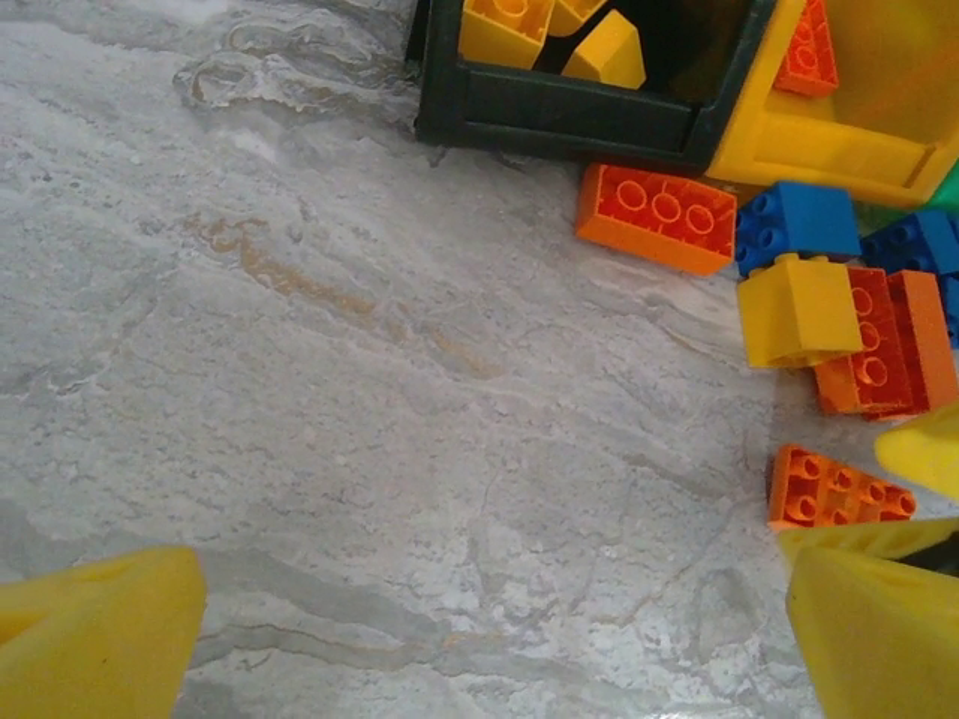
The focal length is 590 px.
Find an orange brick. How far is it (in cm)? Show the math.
Location: (660, 216)
Edge pixels: (579, 194), (733, 238)
Size in pixels = sqrt((733 - 579)^2 + (238 - 194)^2) = 160 px
Actual size: about 6.8 cm
Depth = focal length * actual size / size in pixels = 590 * 6.8 / 160 = 25.1 cm
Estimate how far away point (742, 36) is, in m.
0.21
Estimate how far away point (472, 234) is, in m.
0.23
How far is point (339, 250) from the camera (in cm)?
21.8
